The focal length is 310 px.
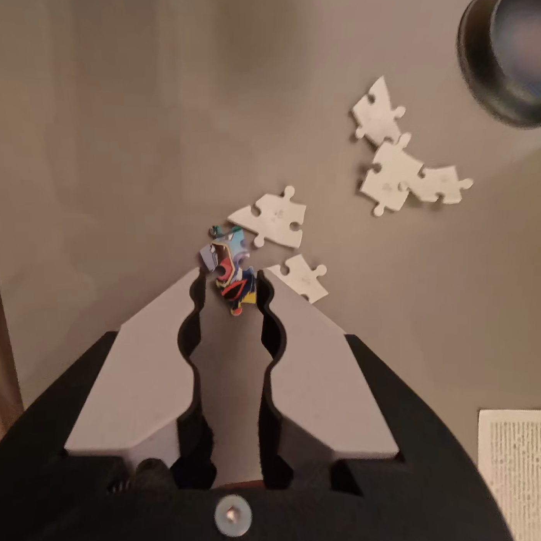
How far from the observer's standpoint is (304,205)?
176 millimetres

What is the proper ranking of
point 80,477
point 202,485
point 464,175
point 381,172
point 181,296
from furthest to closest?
1. point 464,175
2. point 381,172
3. point 202,485
4. point 181,296
5. point 80,477

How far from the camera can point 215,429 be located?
0.469 ft

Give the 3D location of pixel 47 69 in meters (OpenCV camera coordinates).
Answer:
(-0.107, -0.094, 0.145)

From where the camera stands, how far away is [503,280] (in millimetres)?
211

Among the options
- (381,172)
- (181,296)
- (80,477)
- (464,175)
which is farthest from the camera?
(464,175)

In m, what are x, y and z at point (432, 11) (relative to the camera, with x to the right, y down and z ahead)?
(0.095, -0.154, 0.222)

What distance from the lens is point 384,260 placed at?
18.7 centimetres

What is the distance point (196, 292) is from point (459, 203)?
17.4 cm

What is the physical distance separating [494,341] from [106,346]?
0.713 ft

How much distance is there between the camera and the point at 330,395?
74mm

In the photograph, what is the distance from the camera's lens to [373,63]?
20.3cm

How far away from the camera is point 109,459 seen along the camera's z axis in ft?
0.176

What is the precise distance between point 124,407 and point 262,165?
0.141 metres

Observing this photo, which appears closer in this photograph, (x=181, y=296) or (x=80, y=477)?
(x=80, y=477)

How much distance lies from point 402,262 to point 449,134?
86mm

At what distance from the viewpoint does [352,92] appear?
0.644ft

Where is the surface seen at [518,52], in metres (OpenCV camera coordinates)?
(0.143, -0.126, 0.220)

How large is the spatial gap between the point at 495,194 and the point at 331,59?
12.9cm

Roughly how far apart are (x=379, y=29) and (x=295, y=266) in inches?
5.96

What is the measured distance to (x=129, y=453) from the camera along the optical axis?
0.056m

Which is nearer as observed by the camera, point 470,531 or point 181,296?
point 470,531
